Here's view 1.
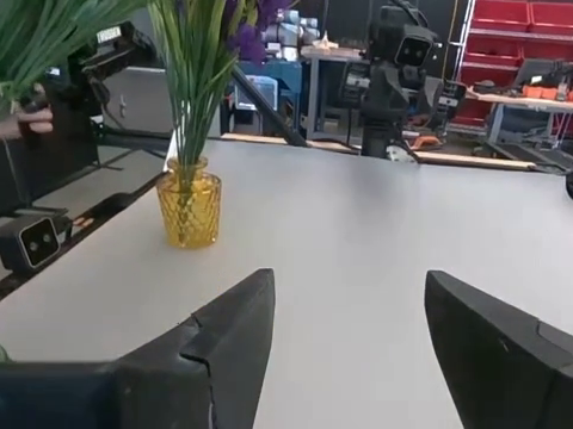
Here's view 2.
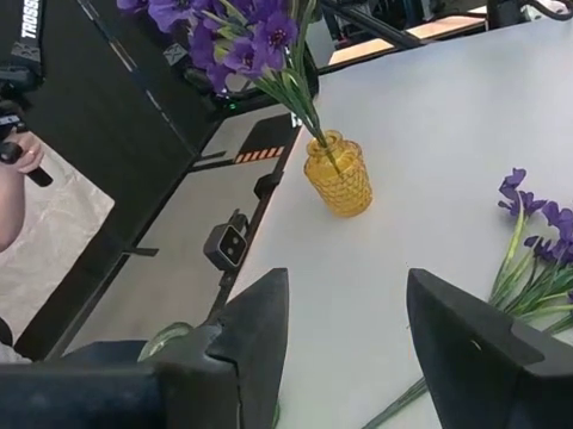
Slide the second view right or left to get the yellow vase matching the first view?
Left

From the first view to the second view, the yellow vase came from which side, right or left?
Left

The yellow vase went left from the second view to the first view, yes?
Yes

